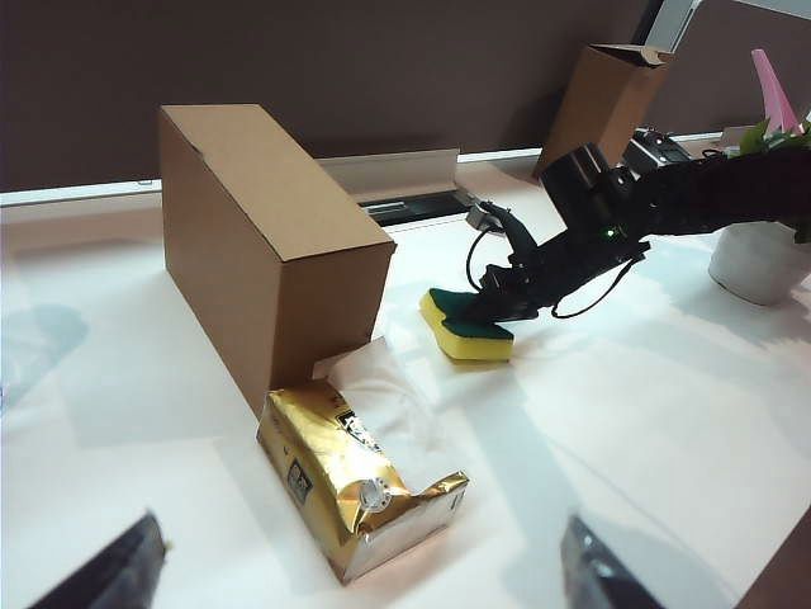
Lateral offset, tool tip to the crumpled gold-and-silver tissue pack near column 354, row 487?
Left by 3.4 centimeters
Lateral offset, tool tip to the long brown cardboard box near column 259, row 249?
Left by 10.1 centimeters
How far forward until the jaws are level with the long brown cardboard box near column 259, row 249?
29.7 centimeters
Robot self-check: advance 49 centimeters in gripper direction; still short of the crumpled gold-and-silver tissue pack near column 354, row 487? (Y/N)
N
